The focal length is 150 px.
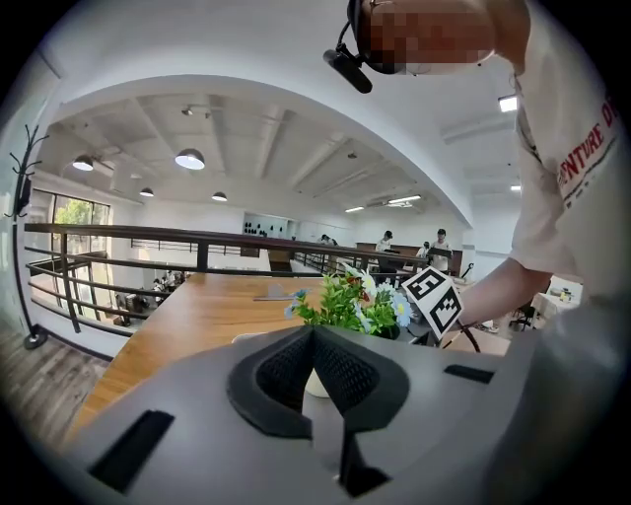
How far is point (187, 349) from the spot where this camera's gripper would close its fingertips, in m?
0.300

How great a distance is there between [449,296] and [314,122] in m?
3.963

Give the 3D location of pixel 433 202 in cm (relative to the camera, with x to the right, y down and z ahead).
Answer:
(447.8, -190.4, 451.2)

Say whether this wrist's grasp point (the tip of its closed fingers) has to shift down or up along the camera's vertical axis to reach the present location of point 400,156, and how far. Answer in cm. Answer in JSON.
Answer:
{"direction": "up", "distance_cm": 115.9}

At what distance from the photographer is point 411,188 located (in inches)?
172.45

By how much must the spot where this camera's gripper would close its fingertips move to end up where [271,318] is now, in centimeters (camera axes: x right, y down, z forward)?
(-12.6, 13.0, 28.3)

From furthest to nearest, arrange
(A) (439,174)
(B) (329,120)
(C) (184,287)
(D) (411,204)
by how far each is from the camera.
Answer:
1. (D) (411,204)
2. (A) (439,174)
3. (B) (329,120)
4. (C) (184,287)

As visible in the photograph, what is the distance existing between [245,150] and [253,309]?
5.251 meters

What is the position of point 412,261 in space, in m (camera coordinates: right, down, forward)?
(1.191, 0.100, 1.591)

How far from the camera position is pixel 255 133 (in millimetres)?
3132

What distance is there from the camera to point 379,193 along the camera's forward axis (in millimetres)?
5454

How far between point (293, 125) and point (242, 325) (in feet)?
13.500

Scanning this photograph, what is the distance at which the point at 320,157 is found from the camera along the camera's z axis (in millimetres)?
3887

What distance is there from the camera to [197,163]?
1859 mm

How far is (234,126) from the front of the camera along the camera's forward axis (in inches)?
109.54

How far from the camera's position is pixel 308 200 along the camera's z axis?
6.410m

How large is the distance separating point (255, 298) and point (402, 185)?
222.94 inches

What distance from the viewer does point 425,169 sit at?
1.568 m

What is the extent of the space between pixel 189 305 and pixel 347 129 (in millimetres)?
1673

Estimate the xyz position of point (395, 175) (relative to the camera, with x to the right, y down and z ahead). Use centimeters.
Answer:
(253.6, -241.9, 392.2)

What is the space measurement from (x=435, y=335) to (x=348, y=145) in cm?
429.4

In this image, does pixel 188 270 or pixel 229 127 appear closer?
pixel 188 270

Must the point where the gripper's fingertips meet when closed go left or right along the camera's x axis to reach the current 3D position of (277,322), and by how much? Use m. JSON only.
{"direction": "left", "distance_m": 0.105}

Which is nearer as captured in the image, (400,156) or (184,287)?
(184,287)

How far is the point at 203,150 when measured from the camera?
11.183ft

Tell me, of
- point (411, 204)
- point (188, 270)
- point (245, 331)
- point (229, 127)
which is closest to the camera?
point (245, 331)
